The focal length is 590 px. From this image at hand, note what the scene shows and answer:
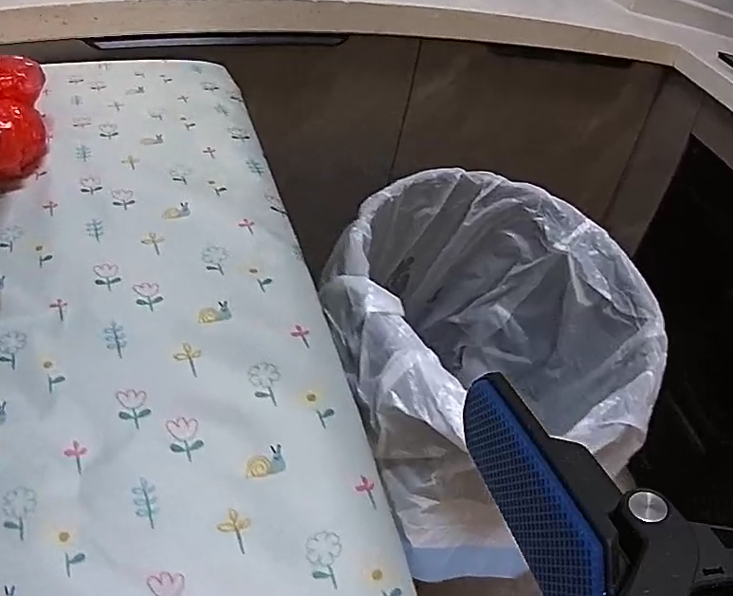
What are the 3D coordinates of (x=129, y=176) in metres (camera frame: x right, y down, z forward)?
(-0.170, -0.087, 0.395)

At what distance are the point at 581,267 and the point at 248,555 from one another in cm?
34.7

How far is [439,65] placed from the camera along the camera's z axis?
0.709m

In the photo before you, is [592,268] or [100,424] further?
[592,268]

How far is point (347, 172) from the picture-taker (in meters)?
0.781

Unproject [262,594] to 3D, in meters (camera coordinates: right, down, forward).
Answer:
(-0.036, 0.123, 0.219)

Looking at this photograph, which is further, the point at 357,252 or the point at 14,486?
the point at 357,252

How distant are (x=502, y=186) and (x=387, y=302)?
0.187 metres

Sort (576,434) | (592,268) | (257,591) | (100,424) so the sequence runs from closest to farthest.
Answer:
(257,591) → (100,424) → (576,434) → (592,268)

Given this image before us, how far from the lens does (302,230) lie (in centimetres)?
82.6

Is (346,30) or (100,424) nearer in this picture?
(100,424)

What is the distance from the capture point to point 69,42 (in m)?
0.507

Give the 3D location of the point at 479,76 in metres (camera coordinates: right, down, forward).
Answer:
(0.162, -0.288, 0.745)

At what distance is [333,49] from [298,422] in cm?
49.9

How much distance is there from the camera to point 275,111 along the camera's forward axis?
0.672 meters

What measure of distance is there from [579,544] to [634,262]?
1084 millimetres

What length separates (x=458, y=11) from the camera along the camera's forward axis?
0.649m

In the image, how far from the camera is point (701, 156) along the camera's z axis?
0.854m

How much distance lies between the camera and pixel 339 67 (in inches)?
25.99

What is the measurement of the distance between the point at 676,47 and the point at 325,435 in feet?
2.939

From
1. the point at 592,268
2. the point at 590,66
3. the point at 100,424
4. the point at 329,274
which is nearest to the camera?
the point at 100,424

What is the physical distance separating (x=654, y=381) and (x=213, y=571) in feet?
0.999

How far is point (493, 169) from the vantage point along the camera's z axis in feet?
2.883
